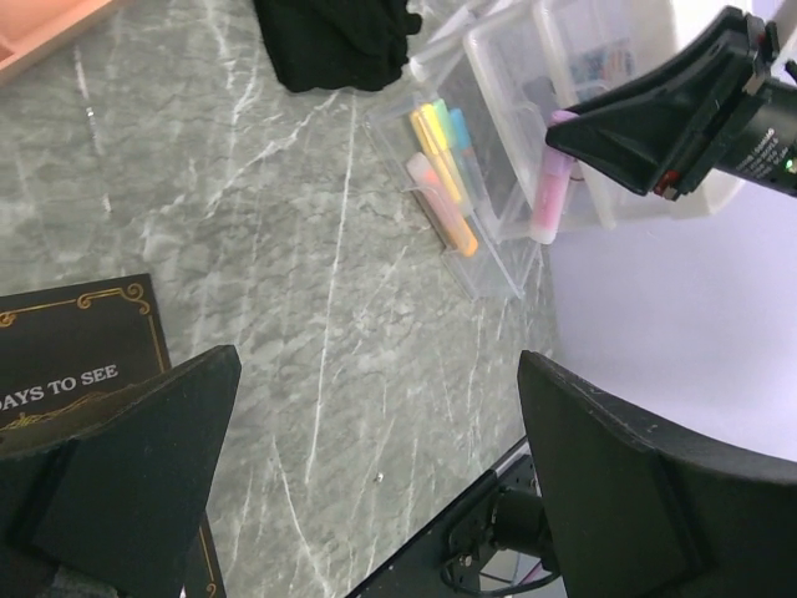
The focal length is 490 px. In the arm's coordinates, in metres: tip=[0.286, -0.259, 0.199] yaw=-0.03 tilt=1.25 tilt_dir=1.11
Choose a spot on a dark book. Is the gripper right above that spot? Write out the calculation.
Dark book: at (79, 343)
Where the gripper would land: (128, 364)
Offset right in the picture: about -0.024 m
Offset up in the picture: about 0.010 m
Picture right, in the arm's axes = (cos(yaw), sin(yaw)) = (cos(-0.03), sin(-0.03)) = (1.000, -0.030)
Picture up, in the arm's axes = (-sin(yaw), cos(yaw)) = (0.030, 1.000)
Move = offset right * picture right + offset up * picture up = -0.024 * (1.000, -0.030) + 0.010 * (0.030, 1.000) = (-0.024, 0.011) m
Goal = tip + move = (0.286, -0.259) + (-0.024, 0.011) = (0.262, -0.248) m
Distance to move = sqrt((-0.024)^2 + 0.011^2) = 0.026 m
Lined up (within 0.02 m)? 0.026 >= 0.02, so no
